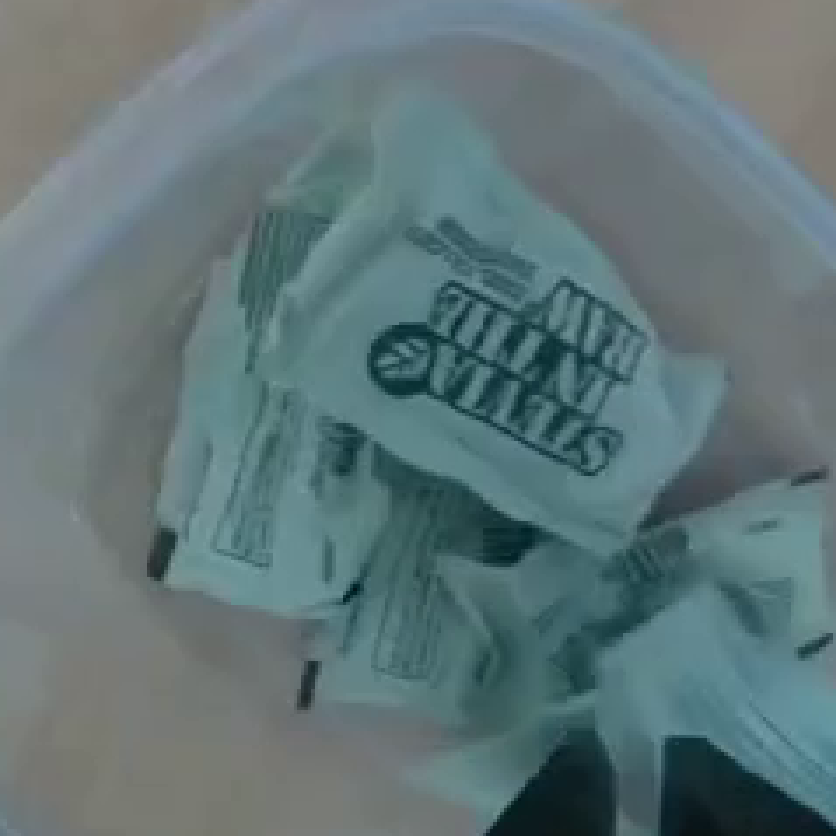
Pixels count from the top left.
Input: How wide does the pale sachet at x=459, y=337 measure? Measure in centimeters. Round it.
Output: about 3 centimeters
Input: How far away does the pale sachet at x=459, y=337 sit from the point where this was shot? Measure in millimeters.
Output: about 118 millimeters
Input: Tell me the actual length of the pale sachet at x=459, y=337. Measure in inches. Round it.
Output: about 2 inches
